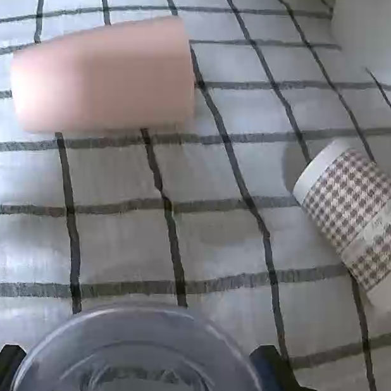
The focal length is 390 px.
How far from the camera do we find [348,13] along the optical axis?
0.33 meters

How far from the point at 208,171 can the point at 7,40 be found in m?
0.21

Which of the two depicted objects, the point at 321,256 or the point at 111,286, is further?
the point at 321,256

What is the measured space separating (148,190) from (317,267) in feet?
0.38

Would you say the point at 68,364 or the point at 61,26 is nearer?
the point at 68,364

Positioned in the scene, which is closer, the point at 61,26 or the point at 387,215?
the point at 387,215

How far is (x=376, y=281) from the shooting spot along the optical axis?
0.653ft

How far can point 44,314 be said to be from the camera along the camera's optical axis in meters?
0.19

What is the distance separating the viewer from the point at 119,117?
0.752 ft

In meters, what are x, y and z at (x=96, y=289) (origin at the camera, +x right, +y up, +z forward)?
(-0.054, -0.051, 0.205)

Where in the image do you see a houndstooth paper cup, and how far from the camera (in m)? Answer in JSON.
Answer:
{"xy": [374, 221], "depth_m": 0.199}

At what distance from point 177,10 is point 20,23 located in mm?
144

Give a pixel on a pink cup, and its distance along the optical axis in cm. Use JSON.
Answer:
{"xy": [102, 73], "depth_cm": 20.9}

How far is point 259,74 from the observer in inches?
12.25

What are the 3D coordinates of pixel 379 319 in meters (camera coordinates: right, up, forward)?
(0.124, -0.076, 0.228)

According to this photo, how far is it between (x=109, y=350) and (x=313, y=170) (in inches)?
6.72

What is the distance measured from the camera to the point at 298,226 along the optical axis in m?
0.25

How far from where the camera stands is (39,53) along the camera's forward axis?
0.686ft

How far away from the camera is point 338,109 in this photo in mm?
309
